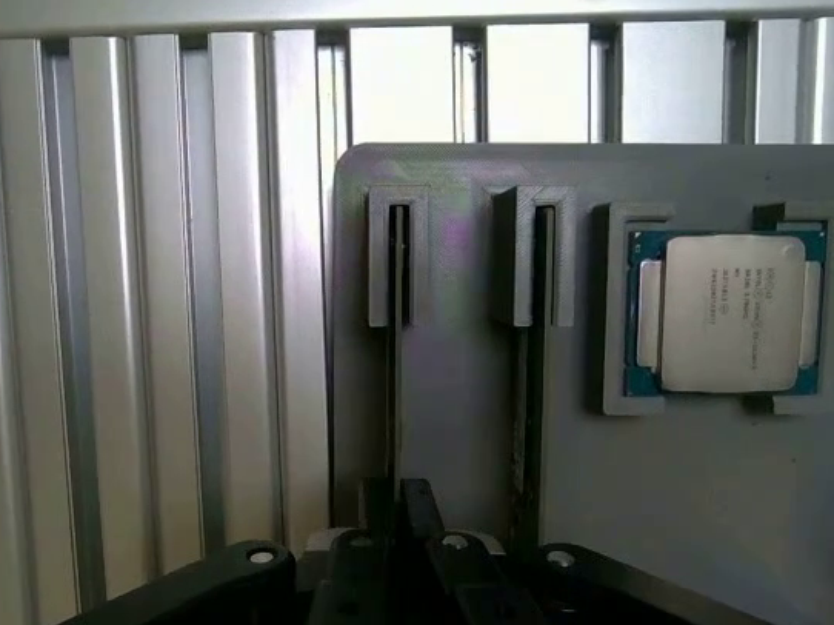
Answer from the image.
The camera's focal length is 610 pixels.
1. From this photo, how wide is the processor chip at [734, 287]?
3.8 centimetres
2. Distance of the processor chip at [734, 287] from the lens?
15.9 centimetres
